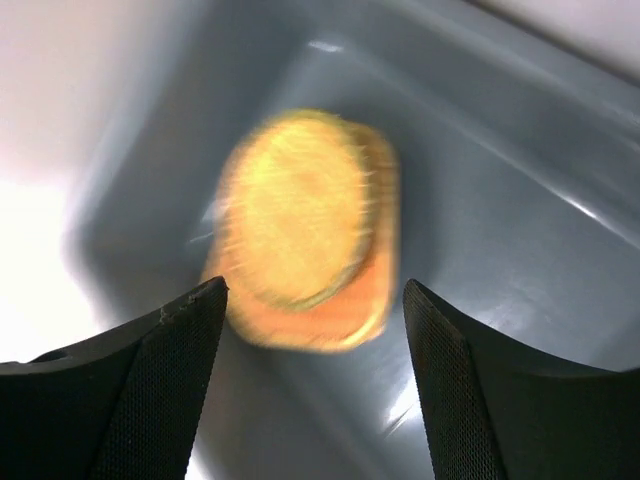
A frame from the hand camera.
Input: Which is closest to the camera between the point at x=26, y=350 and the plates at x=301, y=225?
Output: the plates at x=301, y=225
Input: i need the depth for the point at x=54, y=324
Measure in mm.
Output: 498mm
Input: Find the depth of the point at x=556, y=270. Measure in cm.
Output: 31.0cm
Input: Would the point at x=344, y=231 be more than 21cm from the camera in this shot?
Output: yes
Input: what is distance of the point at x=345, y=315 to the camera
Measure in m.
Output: 0.323m
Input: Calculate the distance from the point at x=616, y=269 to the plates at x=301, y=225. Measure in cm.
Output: 25.2cm
